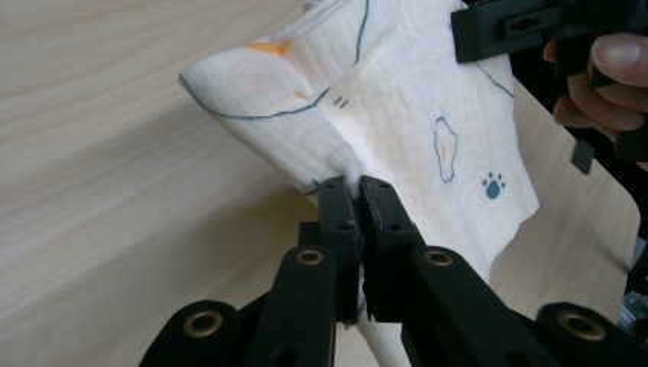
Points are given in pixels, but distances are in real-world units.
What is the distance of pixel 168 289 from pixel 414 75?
0.15 m

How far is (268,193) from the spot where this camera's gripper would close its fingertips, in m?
0.09

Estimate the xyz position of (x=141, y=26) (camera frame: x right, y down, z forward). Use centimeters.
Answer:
(-11.7, -10.1, 21.1)

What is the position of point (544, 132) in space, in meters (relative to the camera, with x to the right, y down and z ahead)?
(0.223, -0.052, 0.333)

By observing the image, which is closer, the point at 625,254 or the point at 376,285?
the point at 376,285

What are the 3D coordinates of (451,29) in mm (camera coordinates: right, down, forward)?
(57, -69, 148)

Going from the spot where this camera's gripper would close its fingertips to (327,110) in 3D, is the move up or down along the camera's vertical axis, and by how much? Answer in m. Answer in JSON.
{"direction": "up", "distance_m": 0.030}

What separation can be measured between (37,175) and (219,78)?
0.13m

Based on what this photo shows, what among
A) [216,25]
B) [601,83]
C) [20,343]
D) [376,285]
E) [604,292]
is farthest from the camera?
[604,292]

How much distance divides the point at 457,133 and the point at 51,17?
0.23m

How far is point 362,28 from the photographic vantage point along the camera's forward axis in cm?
11.3

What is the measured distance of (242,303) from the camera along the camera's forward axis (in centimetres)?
16.6

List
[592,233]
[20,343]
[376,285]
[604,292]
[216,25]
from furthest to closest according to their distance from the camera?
1. [592,233]
2. [604,292]
3. [216,25]
4. [20,343]
5. [376,285]

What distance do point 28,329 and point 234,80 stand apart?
0.444ft

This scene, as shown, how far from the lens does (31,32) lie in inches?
7.24

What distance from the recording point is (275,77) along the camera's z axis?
0.10m

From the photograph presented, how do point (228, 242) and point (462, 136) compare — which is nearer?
point (462, 136)

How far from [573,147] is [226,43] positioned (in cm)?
35.0

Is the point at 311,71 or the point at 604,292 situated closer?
the point at 311,71

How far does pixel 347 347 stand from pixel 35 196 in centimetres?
16.4

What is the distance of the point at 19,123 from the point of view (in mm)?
163

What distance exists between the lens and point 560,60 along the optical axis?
0.18 metres

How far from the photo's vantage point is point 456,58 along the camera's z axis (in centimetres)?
15.1

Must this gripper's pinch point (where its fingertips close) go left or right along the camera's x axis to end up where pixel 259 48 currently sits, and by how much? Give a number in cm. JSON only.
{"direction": "left", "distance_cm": 2.8}

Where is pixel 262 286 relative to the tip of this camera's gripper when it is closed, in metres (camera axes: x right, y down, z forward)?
(-0.042, 0.046, 0.059)

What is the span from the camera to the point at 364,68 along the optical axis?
11.5 centimetres

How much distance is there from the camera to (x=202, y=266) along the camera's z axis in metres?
0.17
